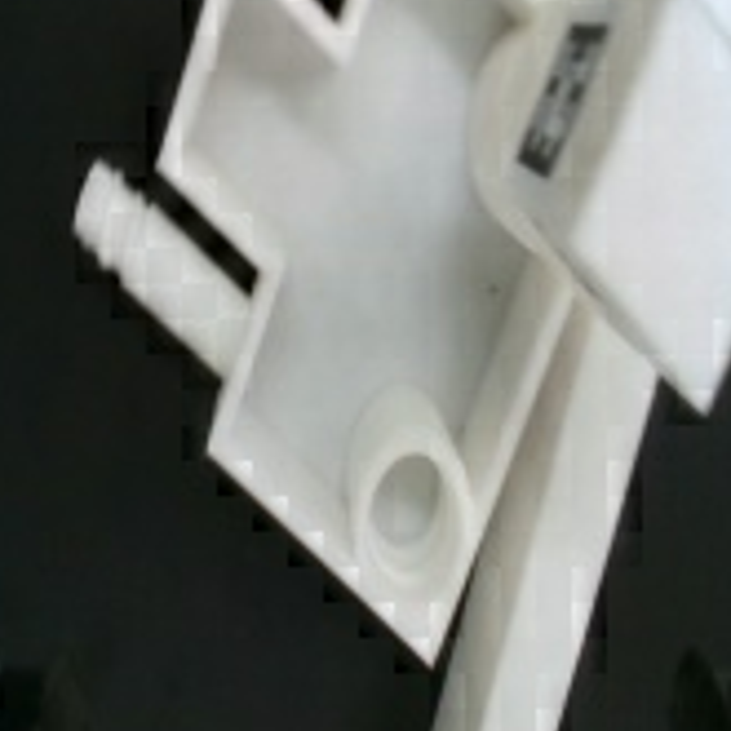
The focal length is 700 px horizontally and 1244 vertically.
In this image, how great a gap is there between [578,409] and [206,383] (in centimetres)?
10.6

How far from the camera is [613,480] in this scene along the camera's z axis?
0.639ft

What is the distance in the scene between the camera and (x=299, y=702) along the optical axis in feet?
0.737

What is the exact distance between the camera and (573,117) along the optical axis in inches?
5.34

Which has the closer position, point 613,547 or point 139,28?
point 139,28

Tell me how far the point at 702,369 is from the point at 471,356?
0.303 feet

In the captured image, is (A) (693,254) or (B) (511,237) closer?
(A) (693,254)

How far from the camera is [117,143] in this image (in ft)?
0.636

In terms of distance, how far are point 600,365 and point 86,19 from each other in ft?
0.488

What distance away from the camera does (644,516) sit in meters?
0.228

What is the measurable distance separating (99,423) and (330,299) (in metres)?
0.072

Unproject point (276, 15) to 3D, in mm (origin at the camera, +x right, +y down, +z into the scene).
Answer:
(-25, -55, 193)

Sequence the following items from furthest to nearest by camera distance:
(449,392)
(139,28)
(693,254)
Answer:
(449,392) > (139,28) > (693,254)

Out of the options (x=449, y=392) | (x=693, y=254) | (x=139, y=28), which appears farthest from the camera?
(x=449, y=392)

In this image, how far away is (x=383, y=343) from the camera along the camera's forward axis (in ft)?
0.690

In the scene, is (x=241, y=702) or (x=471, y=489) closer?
(x=471, y=489)

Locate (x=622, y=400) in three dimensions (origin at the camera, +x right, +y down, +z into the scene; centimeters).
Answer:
(6.9, 0.5, 19.1)

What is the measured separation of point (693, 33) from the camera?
117 millimetres

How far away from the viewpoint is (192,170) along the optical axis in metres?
0.175

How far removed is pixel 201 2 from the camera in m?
0.191

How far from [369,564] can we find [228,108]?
8.2cm

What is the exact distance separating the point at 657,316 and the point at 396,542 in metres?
0.093

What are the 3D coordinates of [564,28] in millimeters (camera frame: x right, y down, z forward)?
(42, -40, 151)
